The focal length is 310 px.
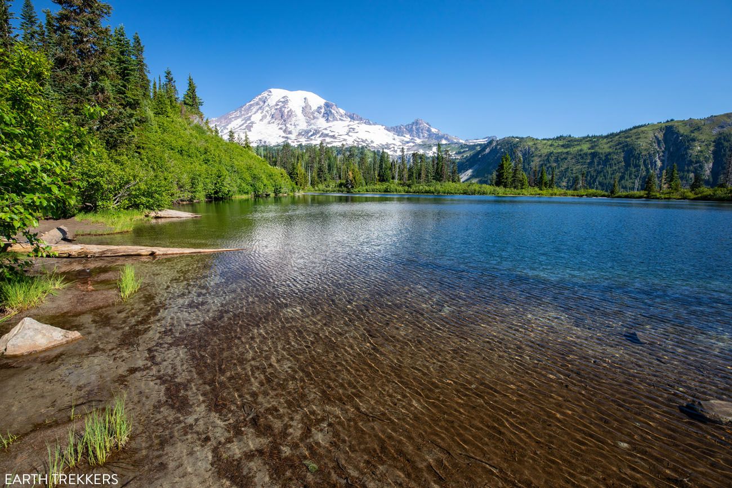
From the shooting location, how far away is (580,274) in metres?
19.3

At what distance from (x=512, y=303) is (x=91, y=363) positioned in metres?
15.6

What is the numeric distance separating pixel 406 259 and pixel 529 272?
8.07 m

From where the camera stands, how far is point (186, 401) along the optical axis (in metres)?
7.41

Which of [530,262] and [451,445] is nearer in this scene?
[451,445]

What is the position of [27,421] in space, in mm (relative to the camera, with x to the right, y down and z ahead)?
(-6917, 3628, 6383)

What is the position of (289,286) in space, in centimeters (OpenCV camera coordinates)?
(-409, 225, 1661)

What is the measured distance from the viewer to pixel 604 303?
48.1ft

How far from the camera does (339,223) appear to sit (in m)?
43.8

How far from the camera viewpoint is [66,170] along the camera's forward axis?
1065 centimetres

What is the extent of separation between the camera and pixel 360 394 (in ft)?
25.9

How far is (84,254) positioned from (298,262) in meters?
13.7

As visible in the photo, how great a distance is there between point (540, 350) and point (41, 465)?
1231 cm

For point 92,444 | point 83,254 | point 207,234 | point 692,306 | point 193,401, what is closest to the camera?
point 92,444

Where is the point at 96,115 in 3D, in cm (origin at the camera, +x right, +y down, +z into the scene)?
(-886, -424, 1026)

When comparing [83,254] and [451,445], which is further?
[83,254]

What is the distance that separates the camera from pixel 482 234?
34.7 metres

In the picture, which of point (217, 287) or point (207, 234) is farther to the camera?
point (207, 234)

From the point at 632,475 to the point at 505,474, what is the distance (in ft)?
7.65

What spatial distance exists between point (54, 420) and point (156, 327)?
524 centimetres

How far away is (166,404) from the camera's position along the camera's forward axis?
726 cm

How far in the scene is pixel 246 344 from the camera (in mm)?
10391

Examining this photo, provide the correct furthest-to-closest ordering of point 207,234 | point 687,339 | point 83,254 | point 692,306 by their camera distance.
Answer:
1. point 207,234
2. point 83,254
3. point 692,306
4. point 687,339
